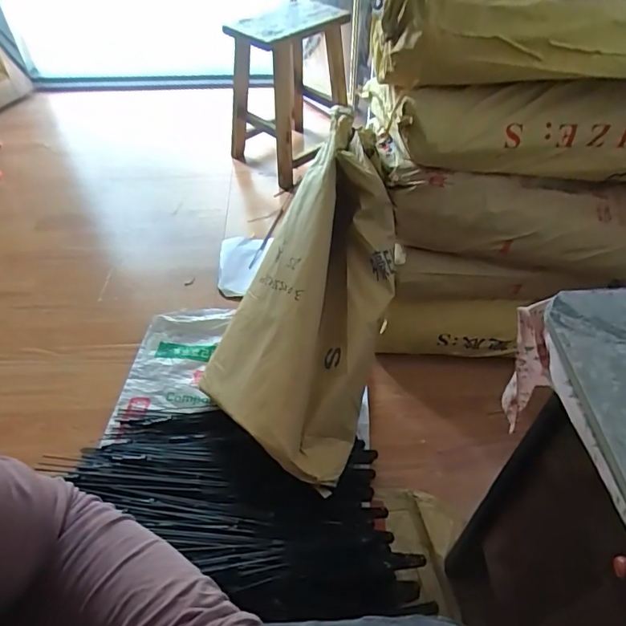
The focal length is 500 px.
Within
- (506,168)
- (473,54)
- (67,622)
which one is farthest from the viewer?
(506,168)

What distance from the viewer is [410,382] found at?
1.348 meters

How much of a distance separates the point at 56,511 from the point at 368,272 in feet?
3.057

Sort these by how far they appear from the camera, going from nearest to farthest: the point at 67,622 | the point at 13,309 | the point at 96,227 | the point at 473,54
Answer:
the point at 67,622 → the point at 473,54 → the point at 13,309 → the point at 96,227

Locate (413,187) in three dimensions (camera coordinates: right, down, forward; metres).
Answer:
(0.221, -0.275, 1.090)

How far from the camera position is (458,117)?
0.966 metres

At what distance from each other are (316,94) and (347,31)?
0.312m

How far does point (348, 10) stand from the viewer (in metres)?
2.158

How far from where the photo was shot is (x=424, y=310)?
130.4cm

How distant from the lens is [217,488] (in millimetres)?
1011

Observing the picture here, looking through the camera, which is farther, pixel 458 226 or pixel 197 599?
pixel 458 226

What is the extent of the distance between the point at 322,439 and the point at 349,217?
20.56 inches

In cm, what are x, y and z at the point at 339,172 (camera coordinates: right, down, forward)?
(6.0, -31.6, 111.5)

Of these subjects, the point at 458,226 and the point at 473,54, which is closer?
the point at 473,54

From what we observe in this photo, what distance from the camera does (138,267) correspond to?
1763 millimetres

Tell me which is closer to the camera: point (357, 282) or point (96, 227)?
point (357, 282)

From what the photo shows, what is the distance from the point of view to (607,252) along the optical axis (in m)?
1.133

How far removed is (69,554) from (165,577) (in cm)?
5.2

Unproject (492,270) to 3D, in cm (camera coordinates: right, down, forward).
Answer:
(43.1, -10.3, 119.5)

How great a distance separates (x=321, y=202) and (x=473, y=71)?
38.5cm

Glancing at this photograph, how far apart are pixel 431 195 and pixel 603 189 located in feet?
1.486

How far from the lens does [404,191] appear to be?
1.104m

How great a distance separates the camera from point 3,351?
1.473 meters
